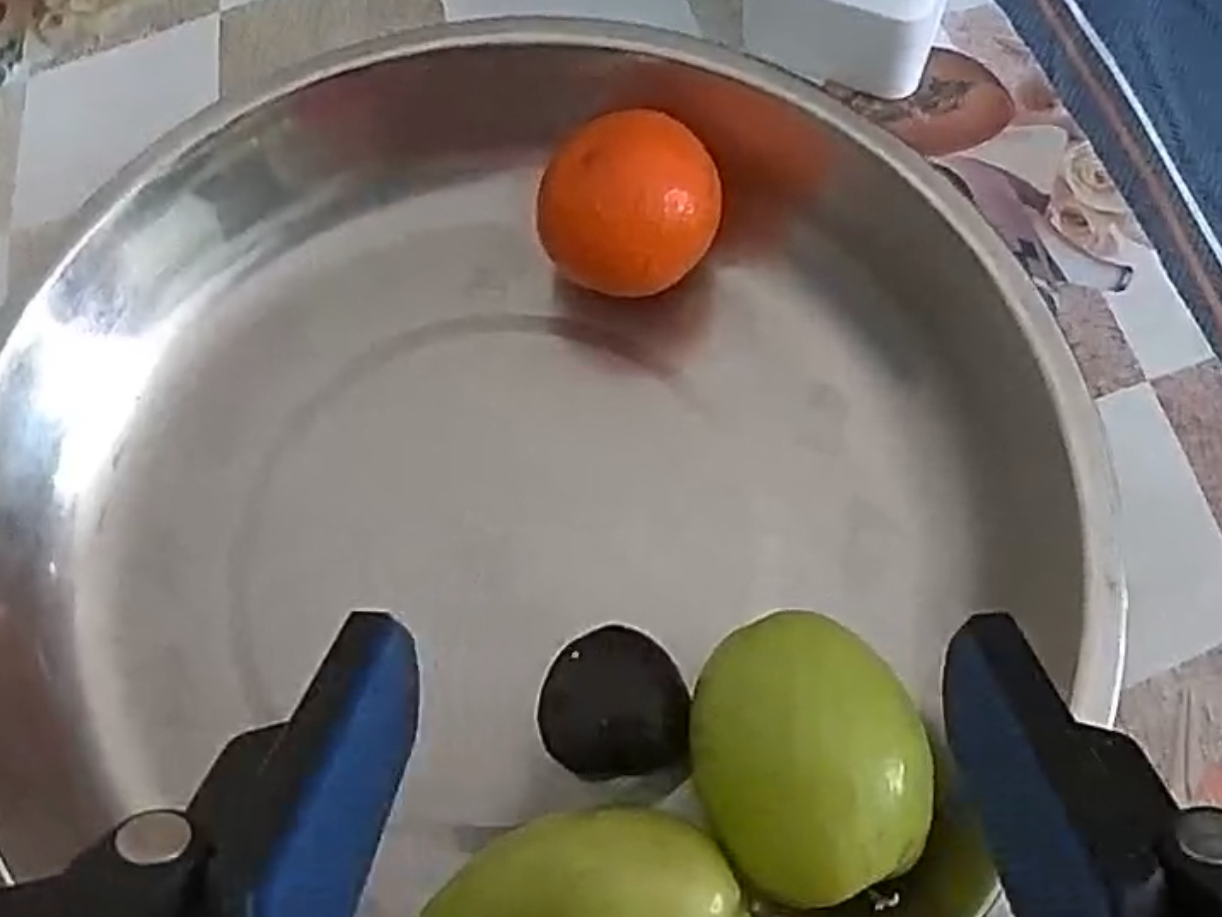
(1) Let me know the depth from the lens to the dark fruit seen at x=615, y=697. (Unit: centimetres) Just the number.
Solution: 17.4
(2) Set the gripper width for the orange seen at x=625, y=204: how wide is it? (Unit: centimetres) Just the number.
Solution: 3.8
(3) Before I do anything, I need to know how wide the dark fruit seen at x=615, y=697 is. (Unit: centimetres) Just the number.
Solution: 2.6
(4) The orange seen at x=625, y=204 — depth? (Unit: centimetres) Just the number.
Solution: 20.8
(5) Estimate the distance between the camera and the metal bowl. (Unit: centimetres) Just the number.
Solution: 22.5
